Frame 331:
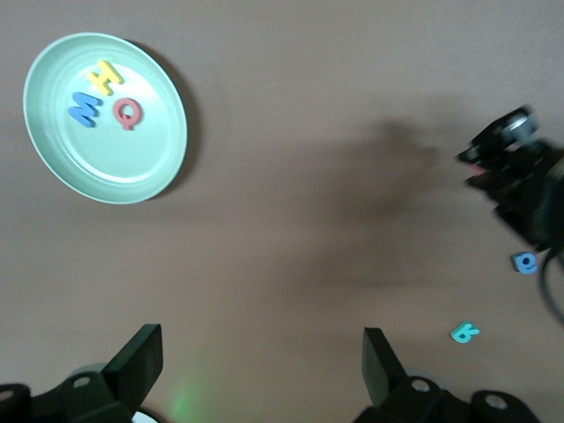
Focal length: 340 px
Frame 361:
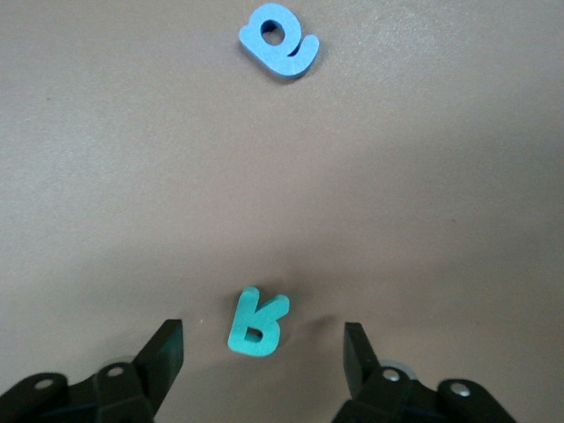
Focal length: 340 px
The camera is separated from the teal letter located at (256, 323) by seventeen centimetres.
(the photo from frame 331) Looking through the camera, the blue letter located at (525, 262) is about forty-seven centimetres away.
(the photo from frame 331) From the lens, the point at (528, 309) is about fifty centimetres away.
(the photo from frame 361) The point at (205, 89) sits sixteen centimetres from the camera.
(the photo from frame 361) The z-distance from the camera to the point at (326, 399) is nineteen centimetres.
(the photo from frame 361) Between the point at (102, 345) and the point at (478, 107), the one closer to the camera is the point at (478, 107).
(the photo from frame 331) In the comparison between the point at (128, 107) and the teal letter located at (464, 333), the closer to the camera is the point at (128, 107).
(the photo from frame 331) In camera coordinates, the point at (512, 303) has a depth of fifty centimetres.
